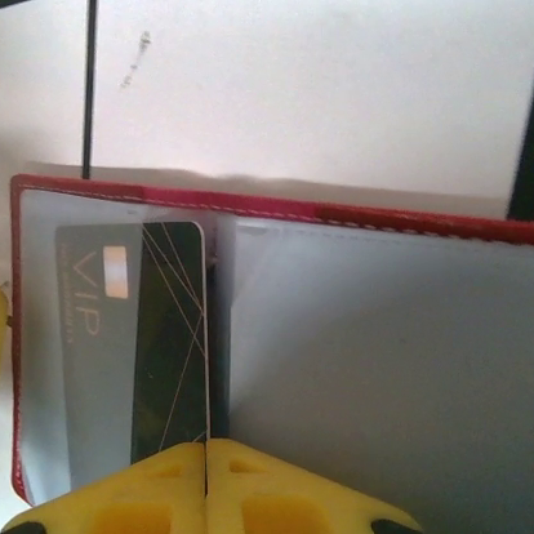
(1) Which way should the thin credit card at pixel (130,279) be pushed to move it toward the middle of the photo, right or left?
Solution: Right
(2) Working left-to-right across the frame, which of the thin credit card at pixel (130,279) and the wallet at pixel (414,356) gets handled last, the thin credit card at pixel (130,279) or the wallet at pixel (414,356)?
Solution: The wallet
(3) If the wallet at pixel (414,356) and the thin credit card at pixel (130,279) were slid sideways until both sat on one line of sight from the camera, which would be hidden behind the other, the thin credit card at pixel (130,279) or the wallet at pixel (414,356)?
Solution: The thin credit card
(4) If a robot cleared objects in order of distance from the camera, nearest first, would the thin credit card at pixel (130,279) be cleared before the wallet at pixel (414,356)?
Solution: No
